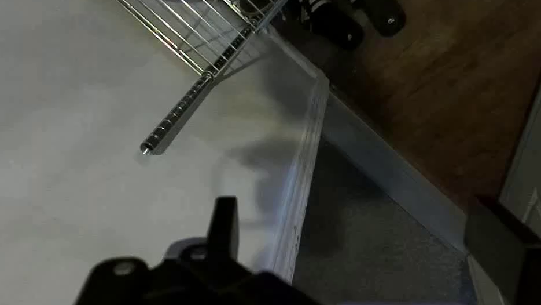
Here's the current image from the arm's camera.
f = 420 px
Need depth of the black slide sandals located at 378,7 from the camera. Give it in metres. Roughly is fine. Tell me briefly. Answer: 1.2m from the camera.
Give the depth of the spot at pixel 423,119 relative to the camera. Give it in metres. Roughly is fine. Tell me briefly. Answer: About 1.6m.
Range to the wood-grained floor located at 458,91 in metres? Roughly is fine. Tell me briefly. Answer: It's about 1.5m away.
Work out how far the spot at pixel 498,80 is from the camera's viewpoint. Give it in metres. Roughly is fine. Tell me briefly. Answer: Looks like 1.4m.
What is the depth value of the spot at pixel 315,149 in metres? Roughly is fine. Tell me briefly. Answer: 1.1m.
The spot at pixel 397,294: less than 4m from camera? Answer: Yes
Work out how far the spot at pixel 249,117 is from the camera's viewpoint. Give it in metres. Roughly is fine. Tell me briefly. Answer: I'd say 1.0m.
